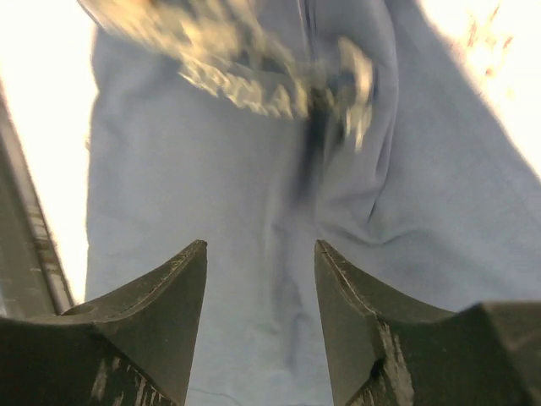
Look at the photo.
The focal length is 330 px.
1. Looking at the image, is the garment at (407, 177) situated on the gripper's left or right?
The answer is right.
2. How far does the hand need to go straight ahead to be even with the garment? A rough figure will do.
About 70 millimeters, forward only.
